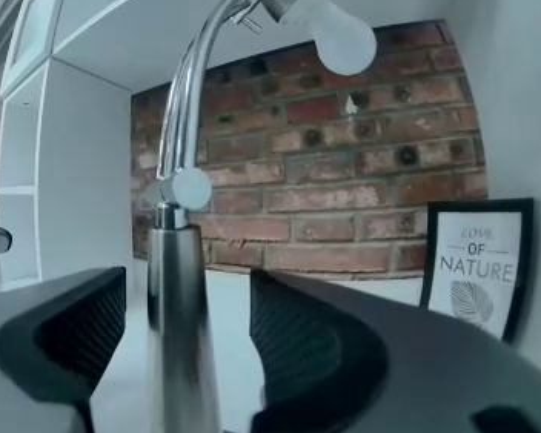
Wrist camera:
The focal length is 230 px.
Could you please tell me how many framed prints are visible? There is one framed print.
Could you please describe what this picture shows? A gripper's two dark jaws are positioned around the metallic stem of a lamp, with a brick wall, white shelving and a framed print in the background.
For my depth test, please say which of the spot at 137,244 and the spot at 128,103 is the farther object. The spot at 137,244 is the more distant one.
Determine the additional camera distance of the spot at 123,211 over the spot at 320,42. A rough figure will do. By about 28 centimetres.
The spot at 33,14 closer than the white bulb @ 345,45? Write 1 for yes and 0 for no. 0
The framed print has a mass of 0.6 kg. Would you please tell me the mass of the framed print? 0.6 kg
